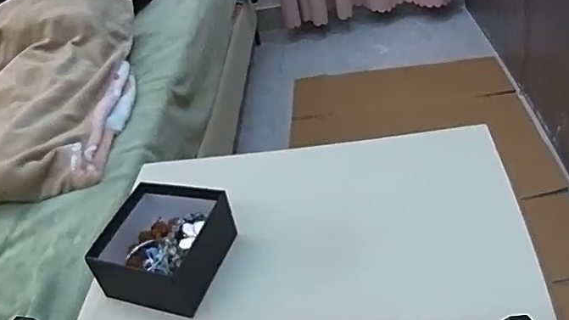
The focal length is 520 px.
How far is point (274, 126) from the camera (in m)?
1.53
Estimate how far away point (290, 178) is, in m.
0.60
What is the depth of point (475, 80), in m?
1.50
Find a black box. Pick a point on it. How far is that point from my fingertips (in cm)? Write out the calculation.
Where the fingertips would meet: pixel (272, 316), depth ≈ 12.9 cm
Black box: pixel (177, 294), depth ≈ 44.8 cm
Ahead = object depth - fingertip depth = 44.8 - 12.9 = 31.9 cm
Right of the fingertips ≈ -8.1 cm
Down from the fingertips ≈ 7.1 cm
Total distance = √(ahead² + right² + down²) = √(31.9² + (-8.1)² + 7.1²) = 33.7 cm
